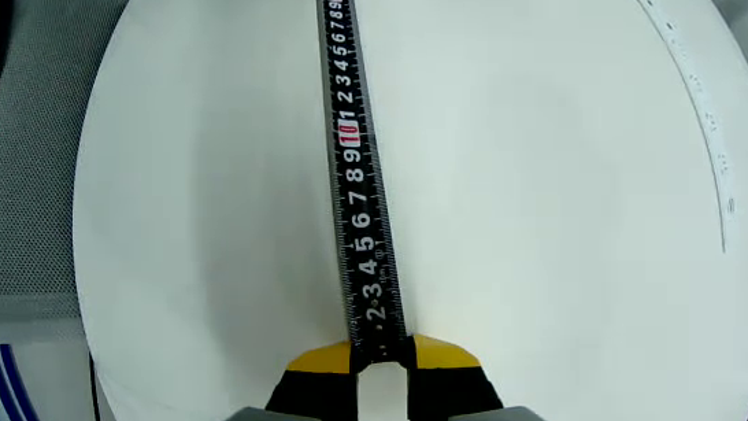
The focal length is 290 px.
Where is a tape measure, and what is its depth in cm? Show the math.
Pixel: (369, 266)
Opposite edges: (331, 162), (377, 155)
Size in pixels = sqrt((377 - 331)^2 + (162 - 155)^2) = 47 px
Physical size: about 2.0 cm
Distance from the camera = focal length * physical size / size in pixels = 290 * 2.0 / 47 = 12.3 cm
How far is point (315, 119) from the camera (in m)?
0.141
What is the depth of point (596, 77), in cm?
14.1
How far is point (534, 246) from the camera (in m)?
0.129
